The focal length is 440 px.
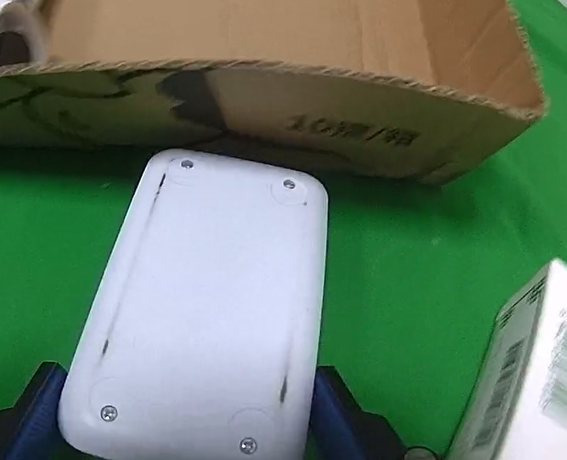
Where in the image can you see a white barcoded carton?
[564, 387]

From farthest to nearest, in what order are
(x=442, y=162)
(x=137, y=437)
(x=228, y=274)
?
(x=442, y=162) → (x=228, y=274) → (x=137, y=437)

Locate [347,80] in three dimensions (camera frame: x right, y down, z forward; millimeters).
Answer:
(18, -38, 107)

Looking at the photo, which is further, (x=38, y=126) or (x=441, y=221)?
(x=441, y=221)

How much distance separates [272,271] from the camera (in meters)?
0.12

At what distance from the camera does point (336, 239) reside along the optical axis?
0.516 feet

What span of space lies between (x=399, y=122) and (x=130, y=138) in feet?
0.29

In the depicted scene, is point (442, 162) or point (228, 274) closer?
point (228, 274)

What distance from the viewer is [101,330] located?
0.10 m

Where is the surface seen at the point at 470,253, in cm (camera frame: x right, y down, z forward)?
(7.8, 0.9, 16.8)

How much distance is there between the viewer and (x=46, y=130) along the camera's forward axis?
0.440 ft

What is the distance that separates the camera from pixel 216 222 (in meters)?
0.12

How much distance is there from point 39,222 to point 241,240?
0.249 ft

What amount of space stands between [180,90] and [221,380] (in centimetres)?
7.8

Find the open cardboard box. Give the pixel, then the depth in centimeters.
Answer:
[113, 113], 12.5 centimeters

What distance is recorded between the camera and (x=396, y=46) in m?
0.19

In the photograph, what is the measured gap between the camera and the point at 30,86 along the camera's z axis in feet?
0.35

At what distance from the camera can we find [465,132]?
12.6cm

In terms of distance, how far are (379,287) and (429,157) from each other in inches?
1.92
